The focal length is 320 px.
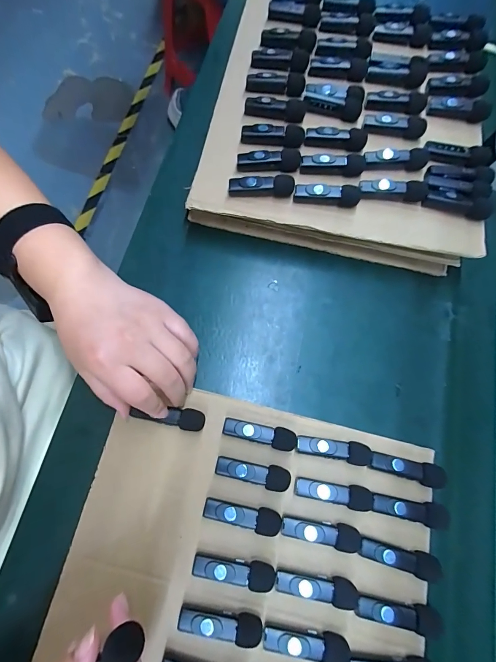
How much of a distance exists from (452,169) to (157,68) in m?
1.46

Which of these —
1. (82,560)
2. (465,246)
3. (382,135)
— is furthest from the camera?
(382,135)

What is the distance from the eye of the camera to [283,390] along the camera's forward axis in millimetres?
311

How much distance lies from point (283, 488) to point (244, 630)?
0.337ft

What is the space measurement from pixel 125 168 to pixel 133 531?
124.8 cm

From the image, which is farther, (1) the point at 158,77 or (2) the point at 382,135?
(1) the point at 158,77

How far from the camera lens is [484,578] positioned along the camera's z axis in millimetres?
273

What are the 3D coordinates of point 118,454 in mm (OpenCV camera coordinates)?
(-116, 111, 285)

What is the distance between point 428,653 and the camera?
0.25 meters

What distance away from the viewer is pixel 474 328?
33.5cm

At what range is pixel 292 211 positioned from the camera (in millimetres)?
320

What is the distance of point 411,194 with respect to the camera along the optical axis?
31.4 centimetres

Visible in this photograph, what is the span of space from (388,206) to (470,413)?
0.730ft

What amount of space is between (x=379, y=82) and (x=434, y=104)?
0.222ft

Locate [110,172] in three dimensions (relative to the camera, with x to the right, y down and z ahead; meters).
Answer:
(-0.507, -0.587, 1.175)

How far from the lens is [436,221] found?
0.32m

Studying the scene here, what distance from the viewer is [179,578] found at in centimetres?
26.0

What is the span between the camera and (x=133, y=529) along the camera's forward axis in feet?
0.88

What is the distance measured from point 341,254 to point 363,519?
0.853 ft

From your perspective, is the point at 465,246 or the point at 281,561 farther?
the point at 465,246

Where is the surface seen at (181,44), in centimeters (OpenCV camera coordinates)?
(-24.5, -106.3, 118.0)

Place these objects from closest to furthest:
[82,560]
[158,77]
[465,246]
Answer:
[82,560] → [465,246] → [158,77]

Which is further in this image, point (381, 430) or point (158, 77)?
point (158, 77)
